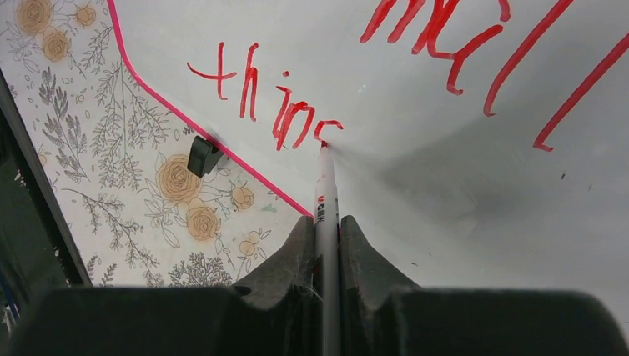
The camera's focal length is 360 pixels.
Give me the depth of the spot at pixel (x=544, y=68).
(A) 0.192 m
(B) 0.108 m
(B) 0.108 m
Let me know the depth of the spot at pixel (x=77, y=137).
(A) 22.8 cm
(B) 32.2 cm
(B) 32.2 cm
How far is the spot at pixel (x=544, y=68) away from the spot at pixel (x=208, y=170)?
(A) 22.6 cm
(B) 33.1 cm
(A) 22.6 cm
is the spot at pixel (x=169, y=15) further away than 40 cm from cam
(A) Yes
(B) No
(B) No
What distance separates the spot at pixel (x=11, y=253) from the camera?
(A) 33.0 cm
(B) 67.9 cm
(A) 33.0 cm
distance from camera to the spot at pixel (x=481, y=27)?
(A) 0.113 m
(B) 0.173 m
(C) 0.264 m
(A) 0.113 m
